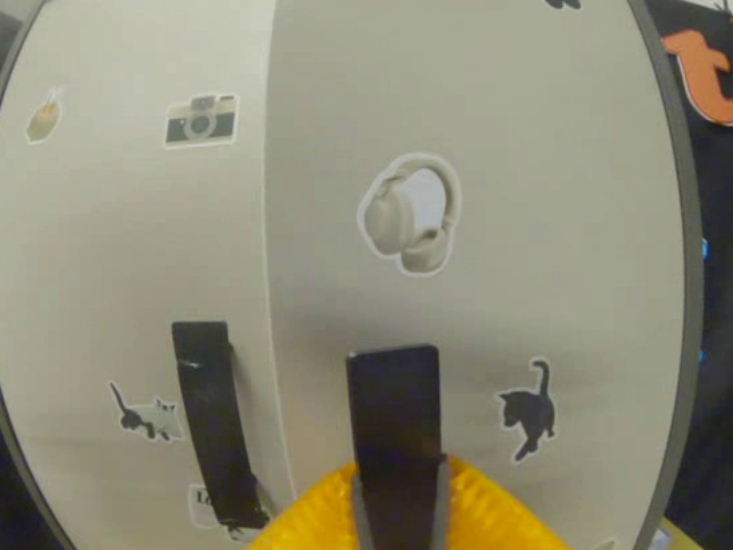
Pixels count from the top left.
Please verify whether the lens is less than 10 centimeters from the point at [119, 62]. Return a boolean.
False

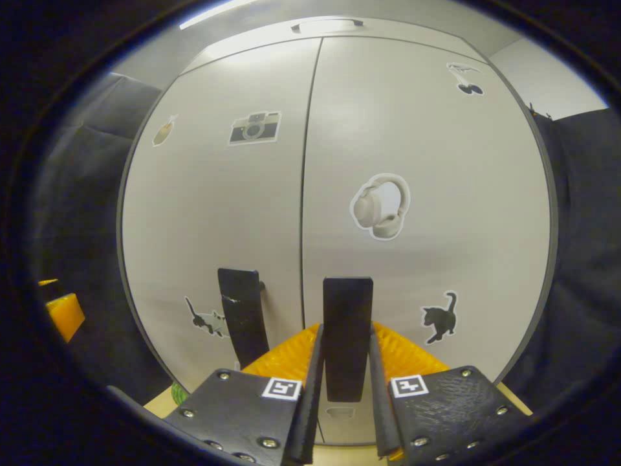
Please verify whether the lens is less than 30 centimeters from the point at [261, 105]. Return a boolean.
True

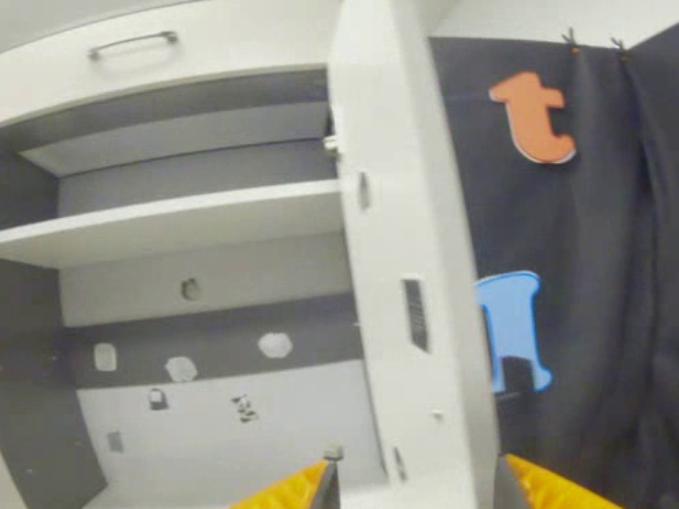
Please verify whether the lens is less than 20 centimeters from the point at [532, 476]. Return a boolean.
True

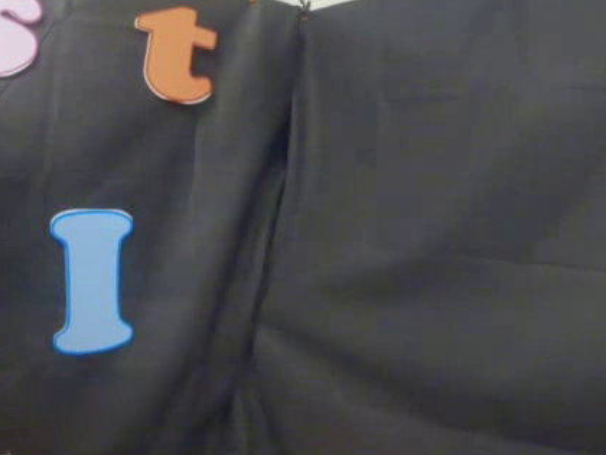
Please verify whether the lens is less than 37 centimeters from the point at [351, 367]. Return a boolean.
False

